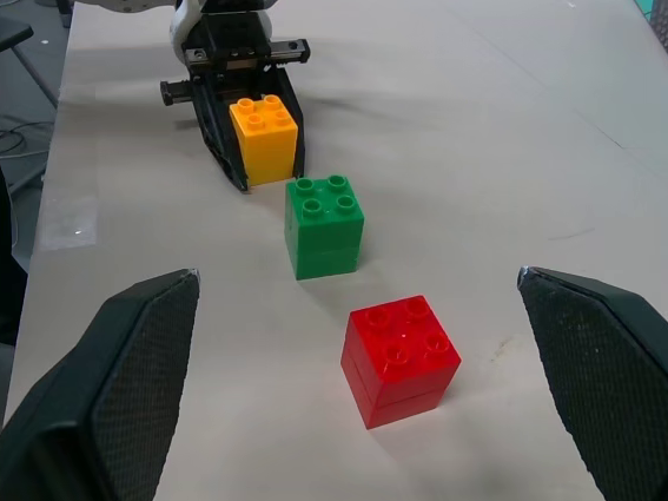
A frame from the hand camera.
Input: how wide would u say the yellow cube at pixel (265, 126) is
I need it in millimeters.
Output: 32 millimetres
Input: Camera distance of the green cube at pixel (323, 211) (millimeters)?
Output: 206 millimetres
Input: Whats the length of the yellow cube at pixel (265, 126)
I need it in millimeters.
Output: 46 millimetres
